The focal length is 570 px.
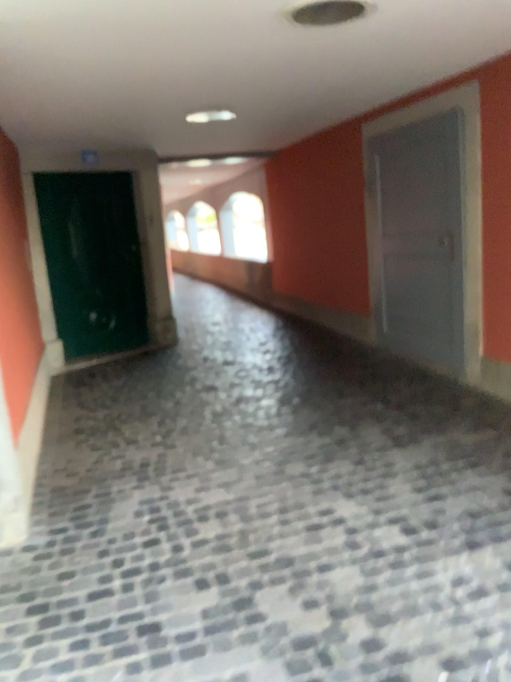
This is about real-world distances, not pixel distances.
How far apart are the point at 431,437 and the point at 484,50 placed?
219cm

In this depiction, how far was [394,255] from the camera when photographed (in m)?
4.85

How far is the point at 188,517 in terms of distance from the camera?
8.77ft

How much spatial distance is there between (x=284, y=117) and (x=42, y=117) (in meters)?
1.85

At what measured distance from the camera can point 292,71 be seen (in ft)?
10.6

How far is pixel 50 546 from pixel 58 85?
2351 millimetres

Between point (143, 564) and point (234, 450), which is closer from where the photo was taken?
point (143, 564)

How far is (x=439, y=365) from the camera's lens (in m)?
4.48

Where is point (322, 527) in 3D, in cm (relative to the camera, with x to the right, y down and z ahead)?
(30, 86, 253)

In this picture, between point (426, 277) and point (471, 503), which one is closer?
point (471, 503)

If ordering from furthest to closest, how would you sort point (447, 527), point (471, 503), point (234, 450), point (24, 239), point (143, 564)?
point (24, 239)
point (234, 450)
point (471, 503)
point (447, 527)
point (143, 564)

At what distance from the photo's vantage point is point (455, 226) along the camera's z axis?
4066 millimetres

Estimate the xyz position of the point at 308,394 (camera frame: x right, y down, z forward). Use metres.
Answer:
(0.41, 0.46, 4.36)

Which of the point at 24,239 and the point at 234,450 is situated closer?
the point at 234,450

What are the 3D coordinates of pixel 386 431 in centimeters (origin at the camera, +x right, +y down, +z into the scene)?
(82, 61, 355)

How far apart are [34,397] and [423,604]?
2731mm

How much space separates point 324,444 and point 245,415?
0.76 m

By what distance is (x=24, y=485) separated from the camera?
2.80m

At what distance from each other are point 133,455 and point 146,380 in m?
1.51

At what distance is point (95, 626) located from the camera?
1.99 m

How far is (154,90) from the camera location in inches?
132

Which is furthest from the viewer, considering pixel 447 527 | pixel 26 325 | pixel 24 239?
pixel 24 239

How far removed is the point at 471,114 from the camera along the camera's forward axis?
12.3 ft
